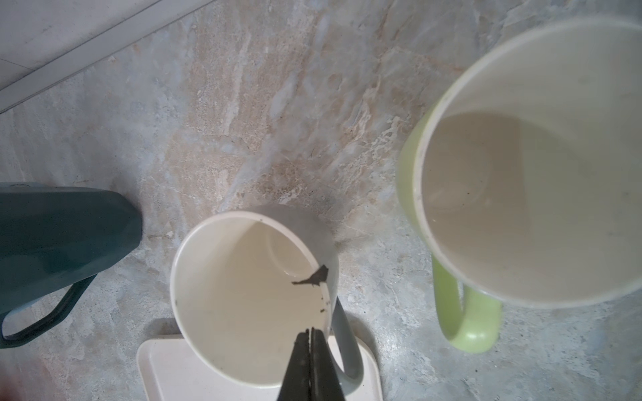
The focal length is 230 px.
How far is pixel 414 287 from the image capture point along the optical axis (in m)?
0.187

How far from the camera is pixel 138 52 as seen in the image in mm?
211

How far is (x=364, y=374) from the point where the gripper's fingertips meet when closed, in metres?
0.150

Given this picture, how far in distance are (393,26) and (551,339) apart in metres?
0.247

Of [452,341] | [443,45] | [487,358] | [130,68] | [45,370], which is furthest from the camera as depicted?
[45,370]

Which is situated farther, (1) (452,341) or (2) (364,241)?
(2) (364,241)

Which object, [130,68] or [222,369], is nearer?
[222,369]

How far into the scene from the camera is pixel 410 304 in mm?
190

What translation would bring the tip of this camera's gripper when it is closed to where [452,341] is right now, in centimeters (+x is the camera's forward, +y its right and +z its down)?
(0.9, 6.7, 0.3)

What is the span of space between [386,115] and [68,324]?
1.491 feet

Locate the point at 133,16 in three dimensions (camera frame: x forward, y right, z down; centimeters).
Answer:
(21.4, -16.6, -17.8)

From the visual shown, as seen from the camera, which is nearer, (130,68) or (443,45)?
(443,45)

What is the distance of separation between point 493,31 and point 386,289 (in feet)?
0.614

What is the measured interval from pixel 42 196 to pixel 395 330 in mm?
297

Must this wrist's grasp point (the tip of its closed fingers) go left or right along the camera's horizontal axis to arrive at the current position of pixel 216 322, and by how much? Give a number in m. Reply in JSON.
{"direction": "left", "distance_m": 0.051}

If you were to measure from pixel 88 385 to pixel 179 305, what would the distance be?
362 millimetres

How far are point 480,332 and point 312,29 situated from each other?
209 millimetres

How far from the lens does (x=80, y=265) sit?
0.182 metres

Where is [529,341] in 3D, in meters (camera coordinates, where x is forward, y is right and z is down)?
(0.174, 0.171, 0.090)

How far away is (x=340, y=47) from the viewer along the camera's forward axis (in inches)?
6.74

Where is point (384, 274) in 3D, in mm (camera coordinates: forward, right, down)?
(191, 63, 46)

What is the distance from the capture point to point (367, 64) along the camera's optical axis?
0.169 meters

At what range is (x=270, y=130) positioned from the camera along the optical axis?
0.194 meters

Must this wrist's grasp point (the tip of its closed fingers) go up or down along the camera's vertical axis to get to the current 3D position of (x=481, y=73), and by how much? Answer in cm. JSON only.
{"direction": "up", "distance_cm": 9.3}

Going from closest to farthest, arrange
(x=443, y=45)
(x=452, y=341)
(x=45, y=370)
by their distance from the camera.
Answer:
(x=452, y=341)
(x=443, y=45)
(x=45, y=370)

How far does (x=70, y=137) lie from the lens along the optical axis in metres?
0.246

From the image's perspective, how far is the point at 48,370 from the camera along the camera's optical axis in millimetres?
329
